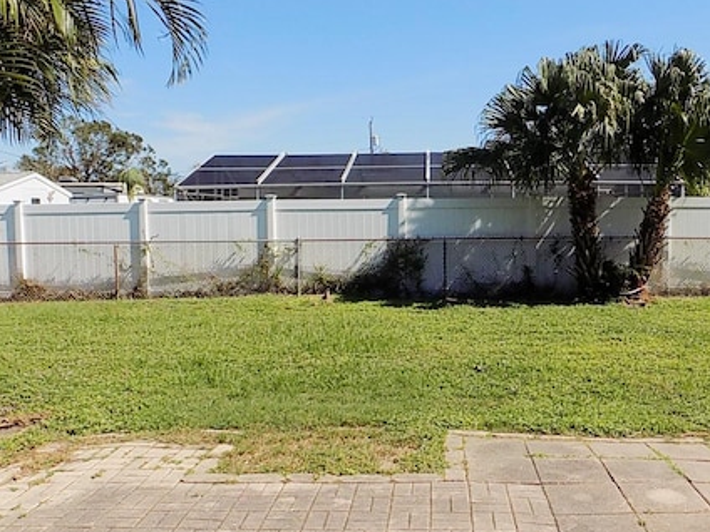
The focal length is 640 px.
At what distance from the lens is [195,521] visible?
3690 mm

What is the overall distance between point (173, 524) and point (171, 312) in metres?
8.27

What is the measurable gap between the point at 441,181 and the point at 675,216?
20.9 feet

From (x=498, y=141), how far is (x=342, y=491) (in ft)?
29.6

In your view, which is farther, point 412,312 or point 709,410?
point 412,312

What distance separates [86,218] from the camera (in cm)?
1422

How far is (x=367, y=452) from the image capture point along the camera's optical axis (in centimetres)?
463

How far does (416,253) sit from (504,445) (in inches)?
337

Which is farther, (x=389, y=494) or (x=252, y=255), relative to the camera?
(x=252, y=255)

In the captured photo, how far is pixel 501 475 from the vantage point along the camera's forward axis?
13.6 ft

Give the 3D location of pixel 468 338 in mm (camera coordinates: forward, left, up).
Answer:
(8716, -1563, -1001)

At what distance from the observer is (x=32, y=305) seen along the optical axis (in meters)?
13.2

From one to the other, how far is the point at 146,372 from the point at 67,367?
1088 millimetres

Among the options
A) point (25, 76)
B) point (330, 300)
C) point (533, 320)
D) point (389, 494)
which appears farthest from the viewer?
point (330, 300)

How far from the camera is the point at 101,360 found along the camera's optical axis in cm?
809

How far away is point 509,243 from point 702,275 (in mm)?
3953

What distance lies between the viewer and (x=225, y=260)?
1383cm

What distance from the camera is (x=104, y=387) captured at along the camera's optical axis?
6830 mm

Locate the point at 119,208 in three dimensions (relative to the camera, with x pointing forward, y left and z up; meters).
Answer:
(14.11, 4.93, 1.22)

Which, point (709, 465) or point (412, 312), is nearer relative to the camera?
point (709, 465)

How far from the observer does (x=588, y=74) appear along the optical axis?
10.5 metres

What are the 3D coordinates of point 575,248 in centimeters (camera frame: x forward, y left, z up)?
(1214, -429, 34)

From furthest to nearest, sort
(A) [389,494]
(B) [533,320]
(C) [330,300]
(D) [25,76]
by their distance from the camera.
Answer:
(C) [330,300] → (B) [533,320] → (D) [25,76] → (A) [389,494]
